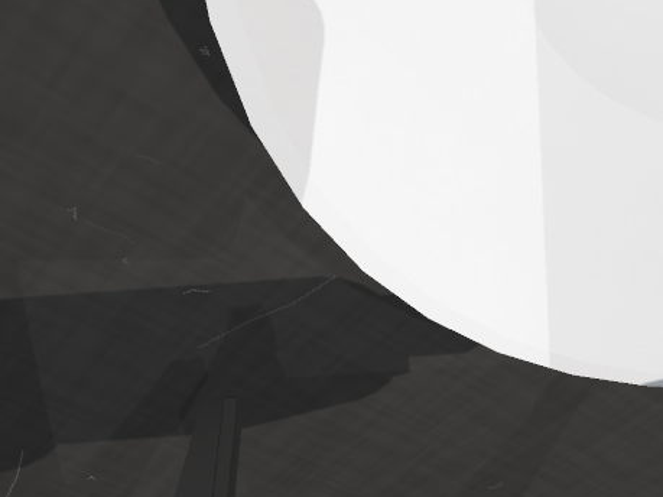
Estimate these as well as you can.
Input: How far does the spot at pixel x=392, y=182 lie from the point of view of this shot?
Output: 0.107 meters
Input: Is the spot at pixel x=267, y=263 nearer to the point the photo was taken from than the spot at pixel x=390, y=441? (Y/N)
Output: Y
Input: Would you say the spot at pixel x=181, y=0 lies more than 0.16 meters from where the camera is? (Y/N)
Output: N
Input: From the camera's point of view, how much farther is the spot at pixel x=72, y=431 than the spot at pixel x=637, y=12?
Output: 0.058 meters
